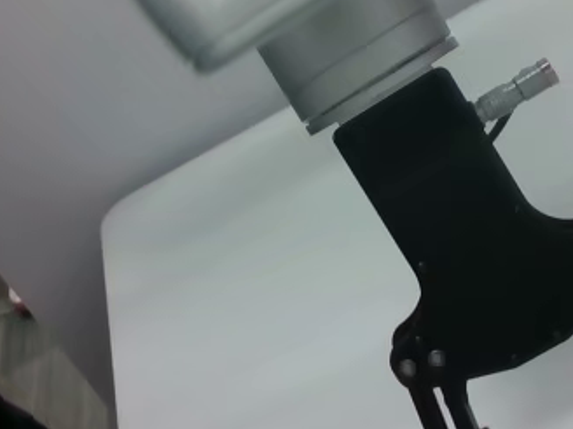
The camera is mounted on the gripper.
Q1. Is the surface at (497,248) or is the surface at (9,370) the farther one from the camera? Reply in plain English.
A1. The surface at (9,370) sits farther back.

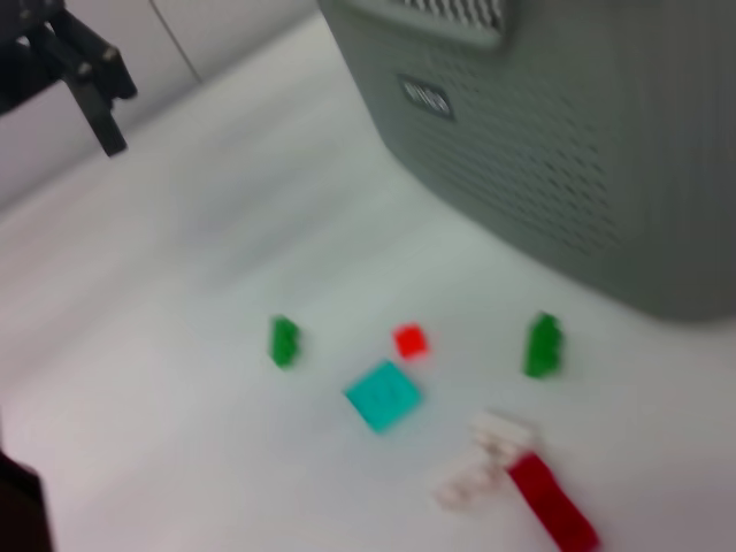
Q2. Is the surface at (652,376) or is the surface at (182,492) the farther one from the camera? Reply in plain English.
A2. The surface at (182,492) sits farther back.

